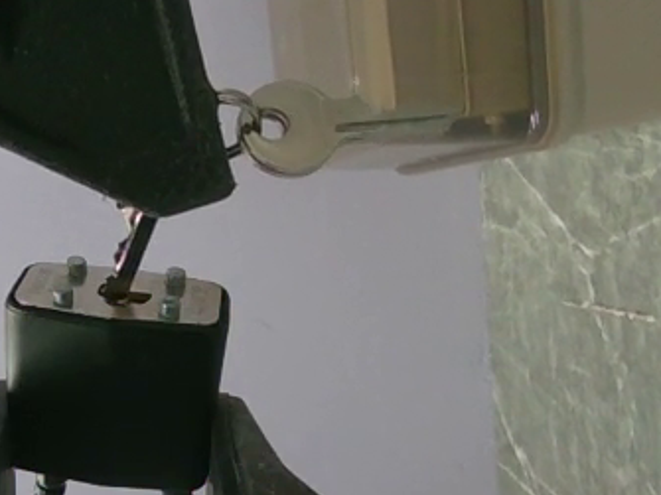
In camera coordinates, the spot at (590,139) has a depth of 67.7 cm.
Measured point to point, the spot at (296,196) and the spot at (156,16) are 67.8 cm apart.
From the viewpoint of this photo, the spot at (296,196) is 78.1 cm away.
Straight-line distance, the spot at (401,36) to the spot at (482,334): 40.4 cm.
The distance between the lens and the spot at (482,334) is 84.8 cm.
